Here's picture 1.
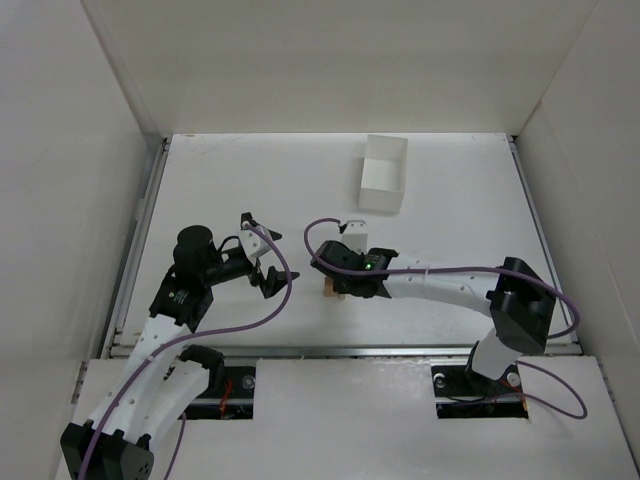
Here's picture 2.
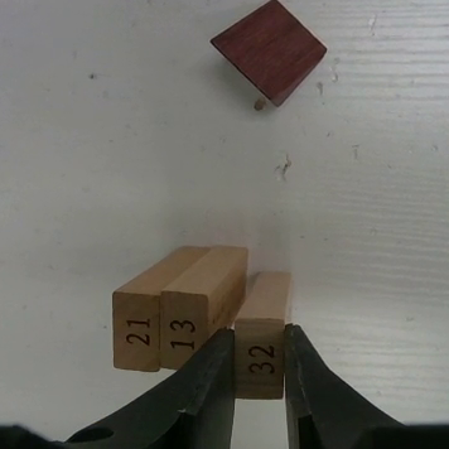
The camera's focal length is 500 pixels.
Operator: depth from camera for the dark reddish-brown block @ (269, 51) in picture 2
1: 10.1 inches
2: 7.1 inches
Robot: 2
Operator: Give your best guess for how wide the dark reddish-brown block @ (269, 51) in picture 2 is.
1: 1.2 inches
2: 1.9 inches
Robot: 1
